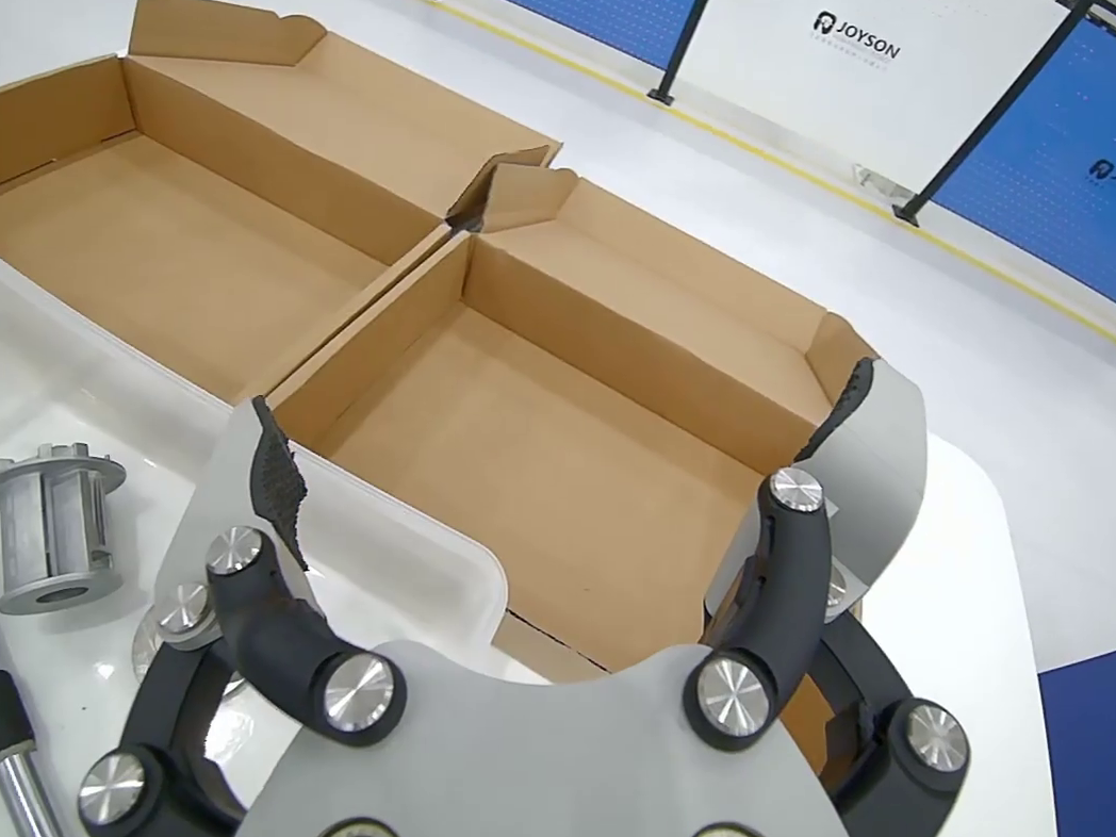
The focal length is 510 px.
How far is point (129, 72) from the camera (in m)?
0.40
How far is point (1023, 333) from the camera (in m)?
2.20
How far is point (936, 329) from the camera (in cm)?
198.8
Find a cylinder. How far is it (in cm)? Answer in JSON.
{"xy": [51, 535], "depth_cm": 21.2}
